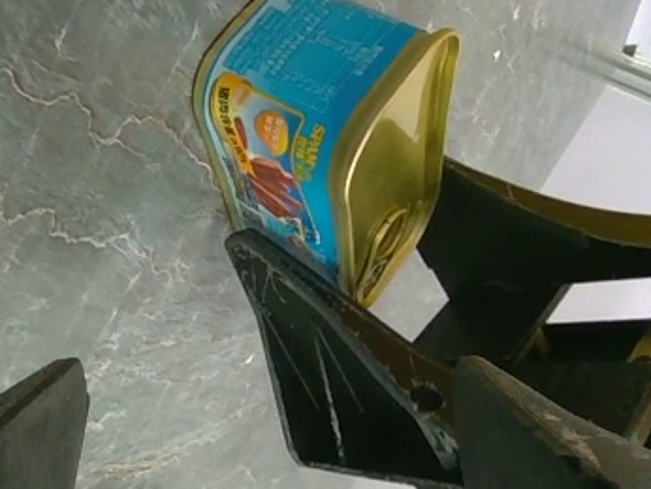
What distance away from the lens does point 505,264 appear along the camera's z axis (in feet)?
0.893

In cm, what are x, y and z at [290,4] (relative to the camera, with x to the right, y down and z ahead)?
(-0.9, -6.3, 19.4)

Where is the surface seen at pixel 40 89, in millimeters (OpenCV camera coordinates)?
(-58, -32, 147)

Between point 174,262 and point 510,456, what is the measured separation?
14.3 centimetres

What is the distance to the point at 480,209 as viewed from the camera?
0.266 meters

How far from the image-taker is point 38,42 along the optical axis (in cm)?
14.1

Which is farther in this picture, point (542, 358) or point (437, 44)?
point (542, 358)

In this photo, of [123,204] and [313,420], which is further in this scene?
[313,420]

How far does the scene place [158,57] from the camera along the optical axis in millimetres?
175

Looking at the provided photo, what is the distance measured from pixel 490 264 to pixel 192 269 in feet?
0.360

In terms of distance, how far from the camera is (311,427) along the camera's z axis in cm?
24.0

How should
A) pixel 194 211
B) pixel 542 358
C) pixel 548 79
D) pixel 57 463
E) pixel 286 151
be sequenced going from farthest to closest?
pixel 548 79 > pixel 542 358 > pixel 194 211 > pixel 286 151 > pixel 57 463

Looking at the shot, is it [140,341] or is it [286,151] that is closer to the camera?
[286,151]

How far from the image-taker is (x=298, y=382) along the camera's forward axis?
0.791 ft

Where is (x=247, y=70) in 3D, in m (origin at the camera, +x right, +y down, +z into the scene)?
(-0.020, -0.044, 0.186)

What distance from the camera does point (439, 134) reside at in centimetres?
21.9

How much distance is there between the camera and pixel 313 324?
22.2cm

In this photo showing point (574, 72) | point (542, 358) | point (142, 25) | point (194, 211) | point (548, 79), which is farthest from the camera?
point (574, 72)

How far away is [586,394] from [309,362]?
0.082 metres

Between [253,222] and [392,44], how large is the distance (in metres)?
0.077

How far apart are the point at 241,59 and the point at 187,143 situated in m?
0.031

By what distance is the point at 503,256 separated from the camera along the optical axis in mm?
271

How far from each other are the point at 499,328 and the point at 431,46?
0.114 meters
